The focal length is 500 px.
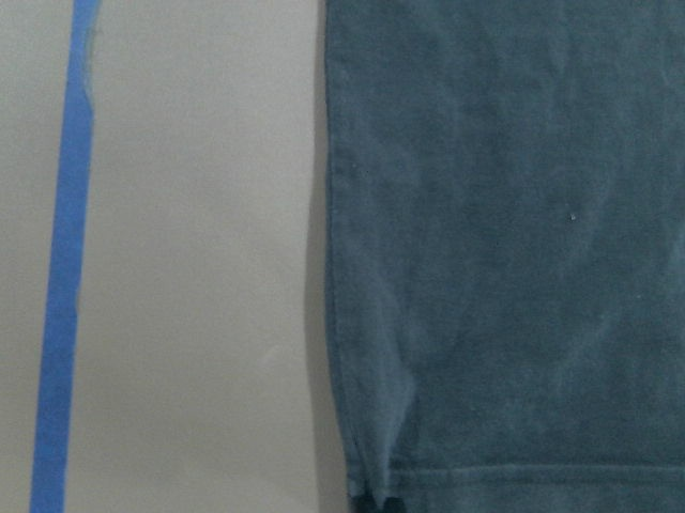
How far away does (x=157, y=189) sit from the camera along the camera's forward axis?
0.17 metres

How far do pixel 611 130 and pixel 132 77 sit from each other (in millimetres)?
187

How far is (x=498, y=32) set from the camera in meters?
0.20

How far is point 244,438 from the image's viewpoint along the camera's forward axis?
0.17 metres

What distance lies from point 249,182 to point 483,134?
92 mm

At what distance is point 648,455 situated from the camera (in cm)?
18.8

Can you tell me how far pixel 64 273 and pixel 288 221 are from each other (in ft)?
0.25

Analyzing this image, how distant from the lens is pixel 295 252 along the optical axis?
17.7 centimetres

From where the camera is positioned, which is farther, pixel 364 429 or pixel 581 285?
pixel 581 285

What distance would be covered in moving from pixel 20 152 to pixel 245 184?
7.5cm

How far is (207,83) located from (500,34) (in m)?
0.12

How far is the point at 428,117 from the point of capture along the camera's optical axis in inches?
7.54

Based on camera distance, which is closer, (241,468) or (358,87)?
(241,468)

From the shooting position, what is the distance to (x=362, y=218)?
18.2cm

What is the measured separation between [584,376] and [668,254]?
62 mm

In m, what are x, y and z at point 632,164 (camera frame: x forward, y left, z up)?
(0.203, -0.118, 0.039)

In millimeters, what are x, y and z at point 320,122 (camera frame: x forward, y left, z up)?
(184, 8, 51)

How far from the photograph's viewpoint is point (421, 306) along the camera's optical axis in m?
0.18

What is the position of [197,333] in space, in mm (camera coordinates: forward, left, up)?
(168, 49, -25)

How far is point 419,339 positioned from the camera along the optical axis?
0.18m
